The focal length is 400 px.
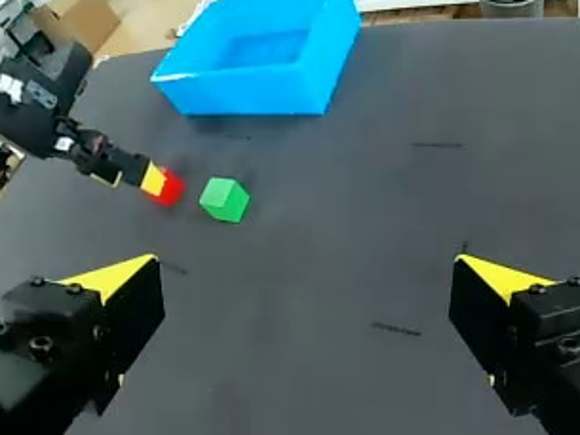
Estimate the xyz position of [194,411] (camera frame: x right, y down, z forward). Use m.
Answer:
(-0.079, 0.164, 0.300)

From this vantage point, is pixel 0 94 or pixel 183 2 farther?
pixel 183 2

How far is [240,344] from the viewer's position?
1.034 ft

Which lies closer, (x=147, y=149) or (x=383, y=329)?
(x=383, y=329)

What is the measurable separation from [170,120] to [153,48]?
87.84 inches

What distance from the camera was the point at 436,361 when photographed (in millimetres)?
243

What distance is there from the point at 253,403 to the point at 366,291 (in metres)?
0.122

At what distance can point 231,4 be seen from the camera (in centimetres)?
50.0

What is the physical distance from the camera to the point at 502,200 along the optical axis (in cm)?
27.3

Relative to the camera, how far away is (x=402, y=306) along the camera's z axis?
0.898 feet

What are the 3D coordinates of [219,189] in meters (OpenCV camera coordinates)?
(-0.065, -0.025, 0.372)

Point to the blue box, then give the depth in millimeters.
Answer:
(261,52), 512 millimeters

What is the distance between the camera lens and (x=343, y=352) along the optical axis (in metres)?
0.276

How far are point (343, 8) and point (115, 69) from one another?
52.5cm

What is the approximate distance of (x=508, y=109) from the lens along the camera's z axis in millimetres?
305

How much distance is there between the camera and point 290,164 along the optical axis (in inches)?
15.31

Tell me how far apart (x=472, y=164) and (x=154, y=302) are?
271mm

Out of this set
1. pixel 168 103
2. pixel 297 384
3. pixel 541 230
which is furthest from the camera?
pixel 168 103
